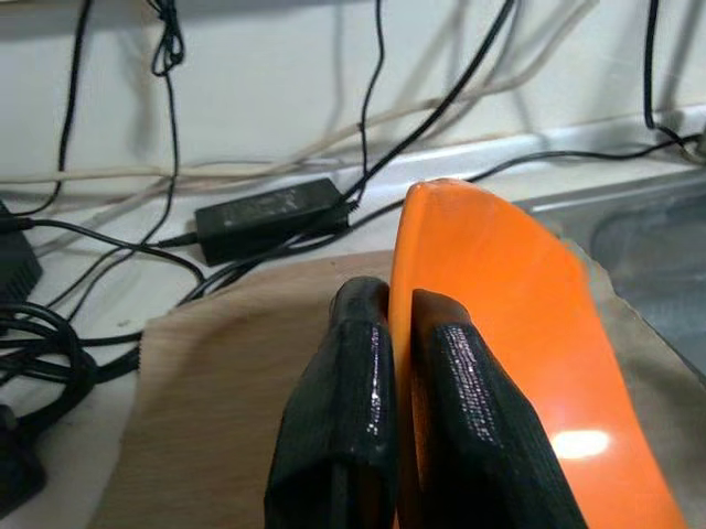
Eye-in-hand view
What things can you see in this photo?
There are black gripper fingers, a curved orange object, black and pale cables, a black power adapter, a brown sheet or board, and part of a metal sink.
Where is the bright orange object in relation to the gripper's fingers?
Its edge is between the gripper's two black fingers.
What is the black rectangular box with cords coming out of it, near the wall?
A power adapter
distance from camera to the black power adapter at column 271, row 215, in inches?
15.6 in.
